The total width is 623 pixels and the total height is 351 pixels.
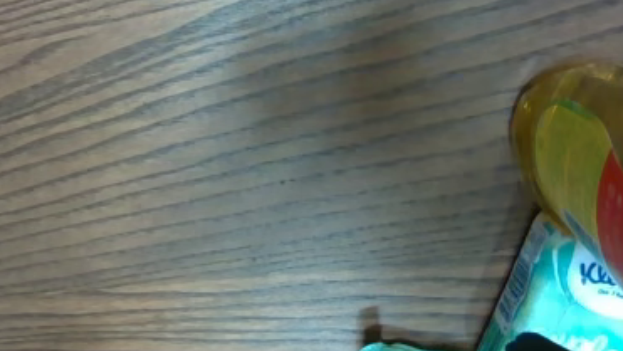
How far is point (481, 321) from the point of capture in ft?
0.808

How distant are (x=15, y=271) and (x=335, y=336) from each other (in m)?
0.161

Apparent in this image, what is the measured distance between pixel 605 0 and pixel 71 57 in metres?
0.205

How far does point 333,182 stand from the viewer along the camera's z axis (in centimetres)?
23.0

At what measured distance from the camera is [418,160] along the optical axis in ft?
0.736

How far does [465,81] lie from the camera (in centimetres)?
21.2

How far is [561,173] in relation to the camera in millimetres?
170

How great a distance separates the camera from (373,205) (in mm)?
232

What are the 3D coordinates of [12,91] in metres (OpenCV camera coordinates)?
(-0.133, -0.037, 0.227)

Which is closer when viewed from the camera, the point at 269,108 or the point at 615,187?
the point at 615,187

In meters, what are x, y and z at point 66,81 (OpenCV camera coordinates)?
(-0.106, -0.041, 0.224)

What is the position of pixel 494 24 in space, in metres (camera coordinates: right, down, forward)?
(0.065, -0.055, 0.205)

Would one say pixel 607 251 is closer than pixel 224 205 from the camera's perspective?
Yes

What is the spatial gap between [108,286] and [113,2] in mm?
134

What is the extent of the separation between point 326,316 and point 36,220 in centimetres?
14.5

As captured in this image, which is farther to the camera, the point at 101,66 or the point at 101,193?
the point at 101,193

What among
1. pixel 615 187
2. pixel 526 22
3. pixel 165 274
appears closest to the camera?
pixel 615 187

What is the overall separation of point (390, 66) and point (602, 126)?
82mm

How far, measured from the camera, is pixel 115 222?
24.5 cm

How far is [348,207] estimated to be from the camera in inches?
9.19

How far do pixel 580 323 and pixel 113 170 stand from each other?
0.639ft

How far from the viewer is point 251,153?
0.751ft

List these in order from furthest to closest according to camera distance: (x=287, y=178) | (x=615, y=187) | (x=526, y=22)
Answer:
(x=287, y=178) > (x=526, y=22) > (x=615, y=187)
